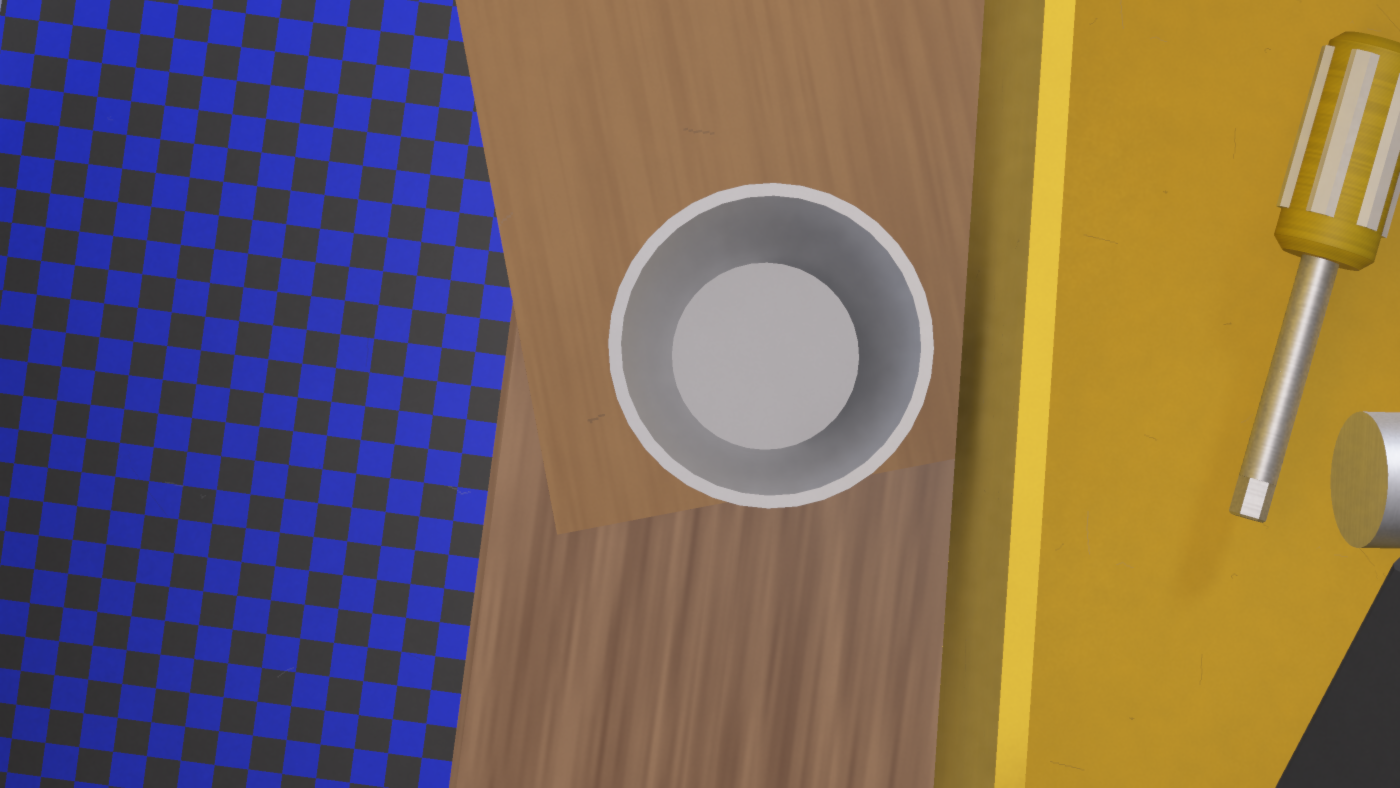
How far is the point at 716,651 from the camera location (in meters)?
1.148

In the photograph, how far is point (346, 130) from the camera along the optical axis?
1927mm

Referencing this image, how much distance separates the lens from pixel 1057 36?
0.931m

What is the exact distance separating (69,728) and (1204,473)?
88.2 cm

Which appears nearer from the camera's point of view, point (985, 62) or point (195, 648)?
point (985, 62)

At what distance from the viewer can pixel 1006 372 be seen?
97.4cm

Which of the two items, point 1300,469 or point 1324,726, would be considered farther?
point 1300,469

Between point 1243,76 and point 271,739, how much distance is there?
87.0 cm

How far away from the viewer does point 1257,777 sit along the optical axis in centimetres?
114.4

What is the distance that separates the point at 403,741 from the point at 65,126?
30.3 centimetres

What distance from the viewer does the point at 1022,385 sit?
92.9 cm

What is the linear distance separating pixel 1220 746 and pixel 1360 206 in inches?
5.64

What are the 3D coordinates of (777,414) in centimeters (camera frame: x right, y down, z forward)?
(2.0, 0.5, 114.5)

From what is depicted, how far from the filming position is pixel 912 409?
3.470ft

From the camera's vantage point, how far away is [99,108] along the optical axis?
1.927 meters

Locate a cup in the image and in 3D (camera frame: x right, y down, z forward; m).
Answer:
(771, 345), at (0.018, -0.012, 1.145)

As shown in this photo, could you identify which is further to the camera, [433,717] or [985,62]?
[433,717]

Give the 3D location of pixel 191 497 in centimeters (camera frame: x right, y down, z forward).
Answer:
(-21.9, 4.5, 192.4)
